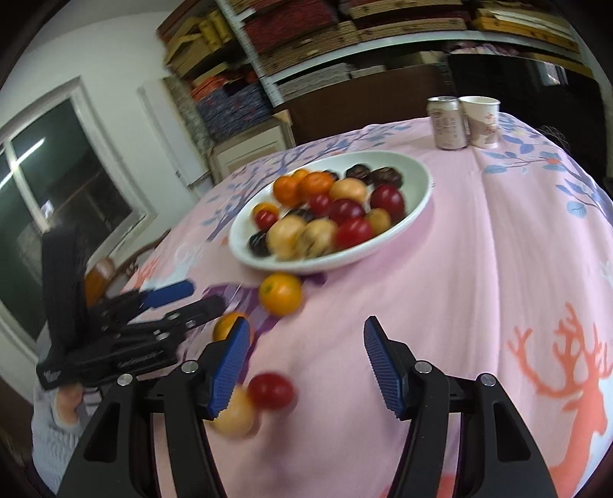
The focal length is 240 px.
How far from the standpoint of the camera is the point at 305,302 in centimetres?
20.7

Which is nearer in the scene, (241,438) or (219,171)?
(241,438)

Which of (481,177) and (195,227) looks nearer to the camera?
(481,177)

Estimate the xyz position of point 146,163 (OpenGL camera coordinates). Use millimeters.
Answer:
(-962, 582, -1076)

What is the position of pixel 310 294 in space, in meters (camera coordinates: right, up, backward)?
(0.002, -0.030, -0.211)

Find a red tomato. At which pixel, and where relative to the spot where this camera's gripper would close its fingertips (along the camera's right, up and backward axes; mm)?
[272,390], offset (-24, -45, -2)

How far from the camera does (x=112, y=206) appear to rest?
42.94 inches

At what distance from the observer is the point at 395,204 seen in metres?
0.206

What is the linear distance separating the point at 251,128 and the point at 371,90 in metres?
0.714

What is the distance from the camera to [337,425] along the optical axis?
119 millimetres

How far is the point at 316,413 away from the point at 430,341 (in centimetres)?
8.8

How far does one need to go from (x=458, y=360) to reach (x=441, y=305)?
45 millimetres

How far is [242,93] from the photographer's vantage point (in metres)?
1.138

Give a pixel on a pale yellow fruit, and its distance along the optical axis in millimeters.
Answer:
(233, 417), 121 millimeters

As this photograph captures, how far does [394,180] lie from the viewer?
0.261 m

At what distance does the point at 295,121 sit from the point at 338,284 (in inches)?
46.06

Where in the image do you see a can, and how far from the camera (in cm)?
(446, 122), 28.1 cm

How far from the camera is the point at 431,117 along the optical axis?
303 millimetres

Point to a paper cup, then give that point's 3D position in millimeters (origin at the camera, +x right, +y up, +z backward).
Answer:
(481, 120), at (269, 219, -243)

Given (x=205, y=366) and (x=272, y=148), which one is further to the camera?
(x=272, y=148)

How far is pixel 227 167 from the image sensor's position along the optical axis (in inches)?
54.09
